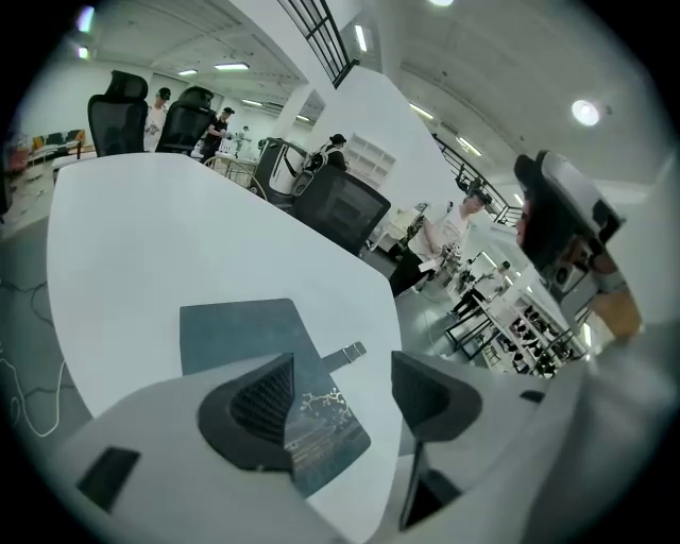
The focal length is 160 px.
the point at 470,334 ↔ the point at 306,265 distance (m): 3.16
closest between the point at 388,244 and the point at 306,265: point at 306,265
depth reading for the point at 215,250 (m): 0.25
the point at 300,288 vs the point at 317,184 farther: point at 317,184
the point at 383,310 depth value (m): 0.37
the point at 470,334 z distance from camera (m): 2.22
distance from the point at 317,184 to the point at 388,244 (m): 2.99
